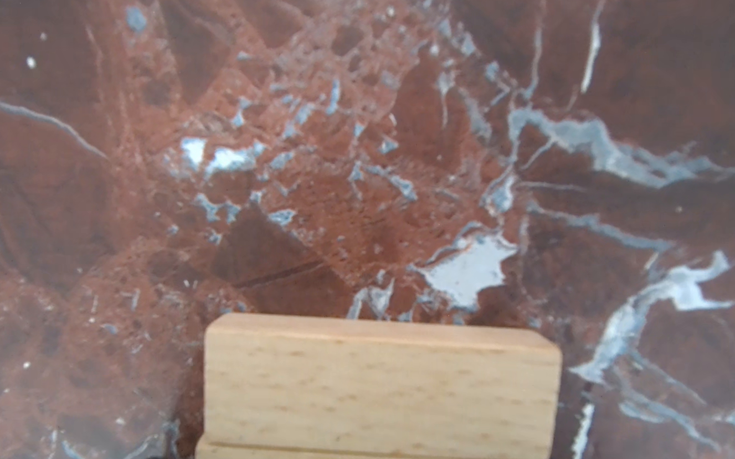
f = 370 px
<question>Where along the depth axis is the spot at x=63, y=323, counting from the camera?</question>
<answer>approx. 8.9 cm</answer>
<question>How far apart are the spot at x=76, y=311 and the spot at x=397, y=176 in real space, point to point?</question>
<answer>approx. 8.6 cm</answer>
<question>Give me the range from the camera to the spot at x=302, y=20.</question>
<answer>approx. 8.9 cm</answer>
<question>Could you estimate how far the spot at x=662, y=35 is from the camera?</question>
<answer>approx. 9.2 cm</answer>
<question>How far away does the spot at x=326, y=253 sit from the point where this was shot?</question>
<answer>approx. 9.1 cm</answer>
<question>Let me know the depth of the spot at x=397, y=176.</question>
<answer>approx. 9.1 cm</answer>
